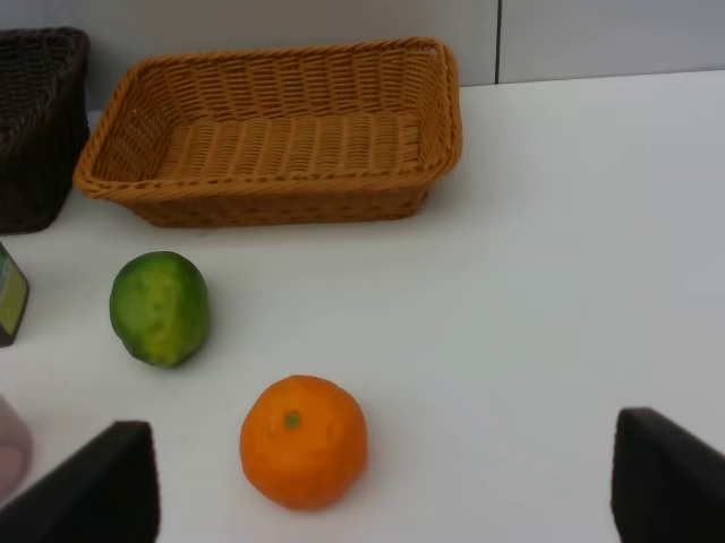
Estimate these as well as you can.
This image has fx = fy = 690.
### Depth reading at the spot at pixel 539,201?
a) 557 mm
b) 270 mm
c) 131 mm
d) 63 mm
a) 557 mm

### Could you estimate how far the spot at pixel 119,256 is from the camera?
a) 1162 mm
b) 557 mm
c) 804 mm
b) 557 mm

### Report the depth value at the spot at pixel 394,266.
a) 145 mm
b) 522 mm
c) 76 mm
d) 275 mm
b) 522 mm

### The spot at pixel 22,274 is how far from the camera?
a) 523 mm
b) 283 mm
a) 523 mm

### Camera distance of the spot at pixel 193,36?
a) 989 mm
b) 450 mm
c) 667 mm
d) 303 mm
c) 667 mm

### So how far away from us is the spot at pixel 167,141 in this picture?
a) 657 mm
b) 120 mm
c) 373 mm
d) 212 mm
a) 657 mm

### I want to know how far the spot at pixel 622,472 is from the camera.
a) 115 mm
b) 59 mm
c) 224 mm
a) 115 mm

